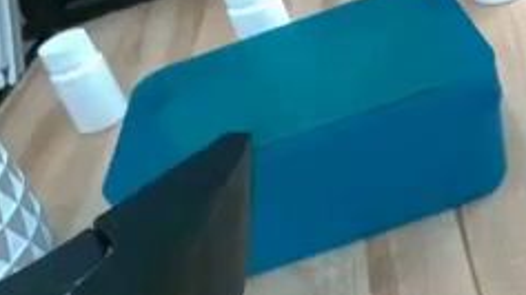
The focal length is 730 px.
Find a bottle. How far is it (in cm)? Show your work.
Location: (81, 76)
Edge pixels: (59, 33), (106, 127)
Apparent size = sqrt((106 - 59)**2 + (127 - 33)**2) = 105 px
Real size ~ 7.5 cm
Depth = focal length * real size / apparent size = 730 * 7.5 / 105 = 52.1 cm
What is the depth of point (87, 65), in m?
0.511
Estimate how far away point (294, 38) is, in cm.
39.7
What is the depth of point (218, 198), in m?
0.083
